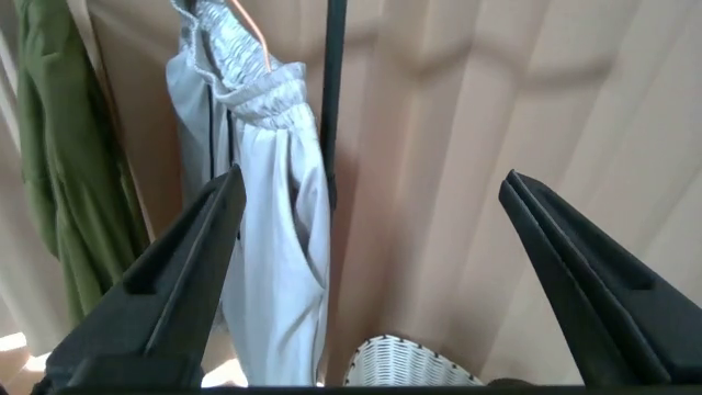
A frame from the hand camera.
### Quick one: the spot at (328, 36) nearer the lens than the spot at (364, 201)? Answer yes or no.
Yes

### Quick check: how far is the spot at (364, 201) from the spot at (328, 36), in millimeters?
370 mm

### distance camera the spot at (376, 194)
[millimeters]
693 mm

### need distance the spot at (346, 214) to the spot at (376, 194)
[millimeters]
82 mm

